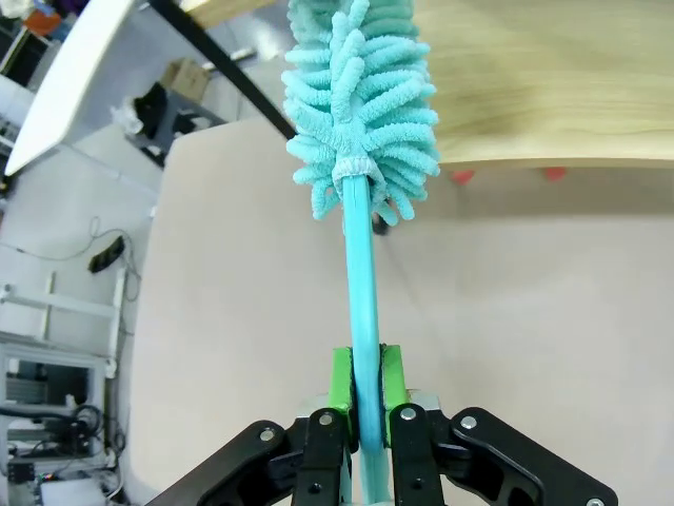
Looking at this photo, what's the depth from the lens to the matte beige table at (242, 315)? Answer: About 48.7 cm.
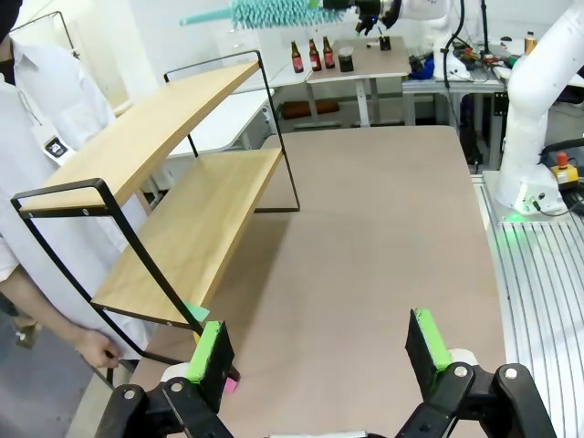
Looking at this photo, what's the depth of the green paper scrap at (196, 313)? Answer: About 37.0 cm.
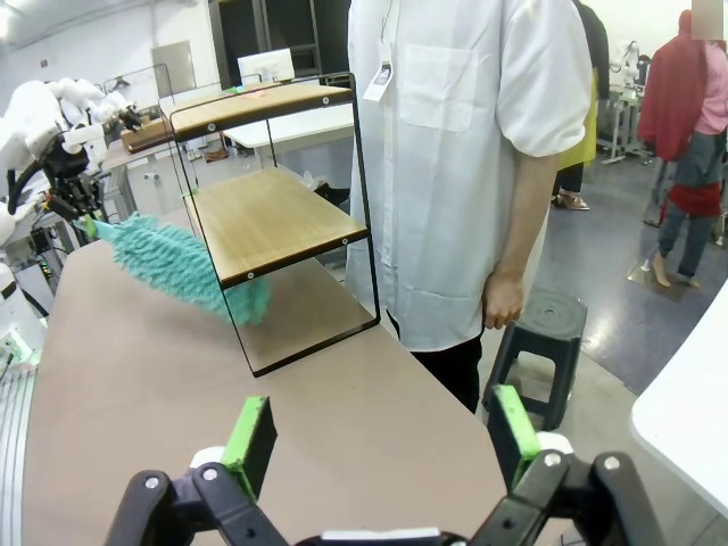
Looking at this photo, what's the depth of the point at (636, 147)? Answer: About 364.4 cm.
